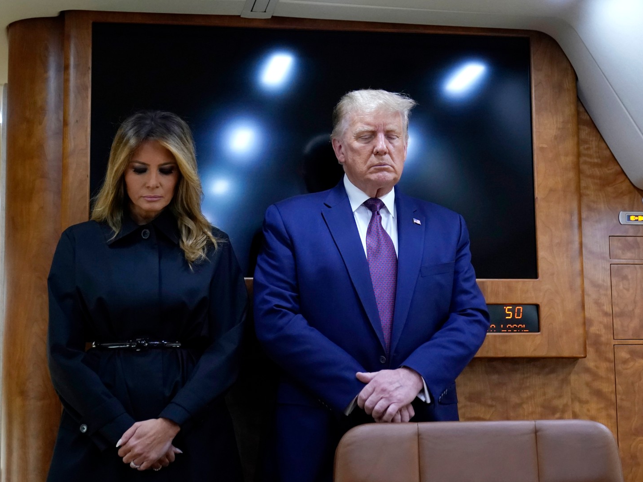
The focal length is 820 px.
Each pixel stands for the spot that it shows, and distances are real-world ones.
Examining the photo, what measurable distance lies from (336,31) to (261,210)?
2.93ft

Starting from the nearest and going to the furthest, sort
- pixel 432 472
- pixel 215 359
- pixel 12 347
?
pixel 432 472, pixel 215 359, pixel 12 347

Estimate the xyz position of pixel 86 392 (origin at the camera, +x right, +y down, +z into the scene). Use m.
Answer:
(-0.77, 0.50, 2.72)

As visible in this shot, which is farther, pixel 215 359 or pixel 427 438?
pixel 215 359

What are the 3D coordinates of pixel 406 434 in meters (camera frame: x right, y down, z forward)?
(0.21, 0.49, 2.07)

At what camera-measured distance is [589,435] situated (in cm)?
210

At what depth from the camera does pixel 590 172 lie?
3.82 meters

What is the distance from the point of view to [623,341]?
367 centimetres

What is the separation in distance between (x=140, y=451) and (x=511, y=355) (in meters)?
1.63

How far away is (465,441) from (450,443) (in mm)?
38

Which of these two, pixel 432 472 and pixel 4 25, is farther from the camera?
pixel 4 25

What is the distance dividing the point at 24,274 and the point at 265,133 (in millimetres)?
1148

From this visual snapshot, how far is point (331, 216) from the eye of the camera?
3130 mm

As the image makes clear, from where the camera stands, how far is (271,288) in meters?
2.94

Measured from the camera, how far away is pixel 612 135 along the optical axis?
148 inches

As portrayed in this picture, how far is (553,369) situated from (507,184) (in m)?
0.85

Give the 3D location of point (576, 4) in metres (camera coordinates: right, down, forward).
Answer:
(1.08, -1.01, 3.45)

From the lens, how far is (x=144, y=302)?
9.38 feet

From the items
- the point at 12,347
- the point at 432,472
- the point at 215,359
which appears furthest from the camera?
the point at 12,347

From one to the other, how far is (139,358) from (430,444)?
3.92 feet

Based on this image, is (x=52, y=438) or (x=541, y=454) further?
(x=52, y=438)

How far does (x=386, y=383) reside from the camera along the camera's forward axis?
2694mm

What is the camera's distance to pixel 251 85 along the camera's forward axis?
3600 mm
